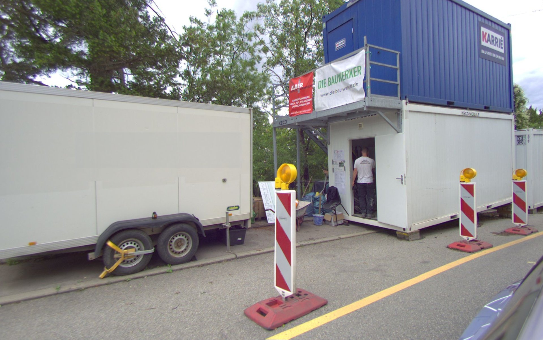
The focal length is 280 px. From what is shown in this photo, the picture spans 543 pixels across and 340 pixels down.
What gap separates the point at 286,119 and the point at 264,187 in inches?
76.3

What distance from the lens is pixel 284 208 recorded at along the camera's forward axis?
679 centimetres

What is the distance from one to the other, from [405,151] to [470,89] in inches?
136

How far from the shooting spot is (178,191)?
460cm

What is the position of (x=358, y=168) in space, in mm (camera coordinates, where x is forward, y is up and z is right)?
(7200, -44, 2314)

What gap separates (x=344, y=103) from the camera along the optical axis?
6.09 m

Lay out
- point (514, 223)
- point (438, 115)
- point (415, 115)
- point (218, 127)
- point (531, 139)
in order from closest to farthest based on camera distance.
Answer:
point (218, 127) < point (415, 115) < point (438, 115) < point (514, 223) < point (531, 139)

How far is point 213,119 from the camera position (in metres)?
4.91

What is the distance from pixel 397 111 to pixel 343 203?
9.13 ft

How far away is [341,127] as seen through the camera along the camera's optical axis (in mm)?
7746

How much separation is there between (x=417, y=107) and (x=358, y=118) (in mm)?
1376

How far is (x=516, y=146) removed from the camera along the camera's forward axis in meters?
10.4

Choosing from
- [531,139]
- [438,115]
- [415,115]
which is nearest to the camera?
[415,115]

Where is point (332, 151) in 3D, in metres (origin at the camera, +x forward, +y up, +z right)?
(8.11, 0.42, 1.86)

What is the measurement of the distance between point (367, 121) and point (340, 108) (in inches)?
48.5

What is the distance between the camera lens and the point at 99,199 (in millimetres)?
3945

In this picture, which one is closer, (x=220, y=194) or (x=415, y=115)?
(x=220, y=194)

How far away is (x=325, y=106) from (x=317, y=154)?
24.7 ft

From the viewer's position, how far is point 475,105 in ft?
25.3

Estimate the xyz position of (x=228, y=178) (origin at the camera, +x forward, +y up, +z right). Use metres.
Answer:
(5.12, -0.21, -0.72)

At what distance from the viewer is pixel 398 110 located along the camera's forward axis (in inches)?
239

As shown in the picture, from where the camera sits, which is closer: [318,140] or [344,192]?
[344,192]
